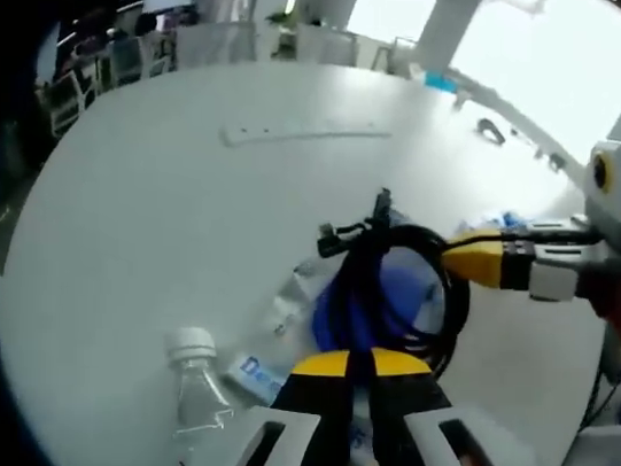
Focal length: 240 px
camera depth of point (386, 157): 352 millimeters
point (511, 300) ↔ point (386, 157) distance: 272 millimeters
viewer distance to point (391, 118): 479 millimeters
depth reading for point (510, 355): 162 millimeters
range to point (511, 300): 208 millimeters
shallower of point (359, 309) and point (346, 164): point (359, 309)
